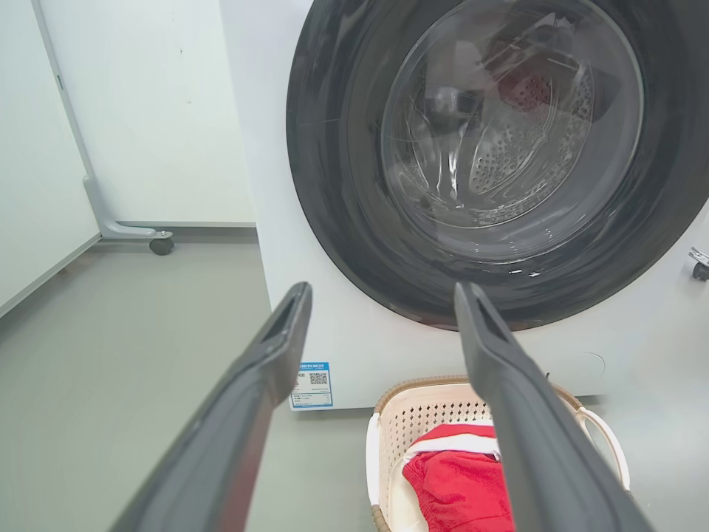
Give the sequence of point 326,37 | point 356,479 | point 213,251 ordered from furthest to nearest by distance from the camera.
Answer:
point 213,251, point 356,479, point 326,37

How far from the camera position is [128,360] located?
2.429 feet

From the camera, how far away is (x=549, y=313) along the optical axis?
481 mm

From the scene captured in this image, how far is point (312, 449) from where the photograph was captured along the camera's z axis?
57.7 centimetres

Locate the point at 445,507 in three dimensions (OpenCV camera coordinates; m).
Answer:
(0.111, 0.294, 0.412)

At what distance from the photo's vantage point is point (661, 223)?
16.43 inches

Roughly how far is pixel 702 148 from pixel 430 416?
48.9cm

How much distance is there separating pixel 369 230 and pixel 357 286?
0.081 metres

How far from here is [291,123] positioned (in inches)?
15.17

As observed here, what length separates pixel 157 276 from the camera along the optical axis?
1.009 m

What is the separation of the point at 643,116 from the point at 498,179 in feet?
0.568

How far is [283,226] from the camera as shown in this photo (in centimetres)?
46.7

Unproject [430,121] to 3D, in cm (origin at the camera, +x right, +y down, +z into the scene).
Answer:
(9.2, -17.3, 43.1)

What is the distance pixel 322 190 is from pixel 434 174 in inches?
5.85

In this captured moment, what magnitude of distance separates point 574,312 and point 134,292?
3.228 ft

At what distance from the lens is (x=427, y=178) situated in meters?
0.461

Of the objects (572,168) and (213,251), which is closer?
(572,168)

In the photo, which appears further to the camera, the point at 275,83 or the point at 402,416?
the point at 402,416

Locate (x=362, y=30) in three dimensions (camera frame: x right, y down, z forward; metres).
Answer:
(0.008, -0.221, 0.344)

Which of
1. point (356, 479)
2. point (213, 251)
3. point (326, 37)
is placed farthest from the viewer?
point (213, 251)

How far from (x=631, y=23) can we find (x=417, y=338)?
45.5 centimetres

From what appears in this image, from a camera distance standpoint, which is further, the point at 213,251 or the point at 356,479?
the point at 213,251

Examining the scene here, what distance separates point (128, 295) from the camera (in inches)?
36.57
